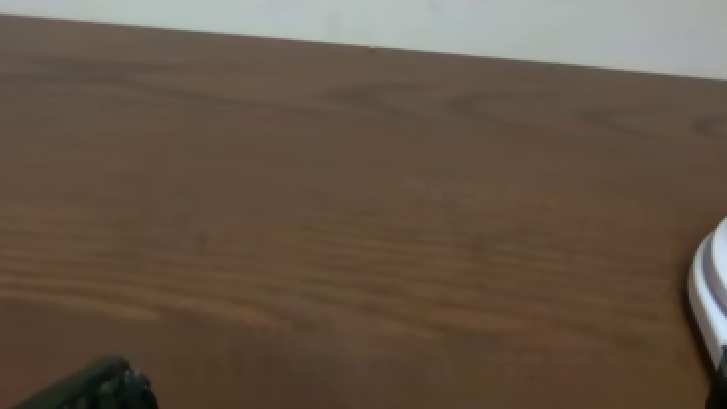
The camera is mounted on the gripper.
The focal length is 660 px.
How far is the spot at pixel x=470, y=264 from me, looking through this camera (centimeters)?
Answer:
Estimated at 36.3 centimeters.
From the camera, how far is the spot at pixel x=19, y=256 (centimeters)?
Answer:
Depth: 35.7 centimeters.
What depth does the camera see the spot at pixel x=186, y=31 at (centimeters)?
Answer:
That's 60.8 centimeters.
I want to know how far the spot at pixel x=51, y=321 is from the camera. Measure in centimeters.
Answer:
Close to 32.2 centimeters.
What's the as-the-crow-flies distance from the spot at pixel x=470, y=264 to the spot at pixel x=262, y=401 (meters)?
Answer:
Roughly 0.136 meters.
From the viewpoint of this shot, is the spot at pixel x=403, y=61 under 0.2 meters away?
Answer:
No
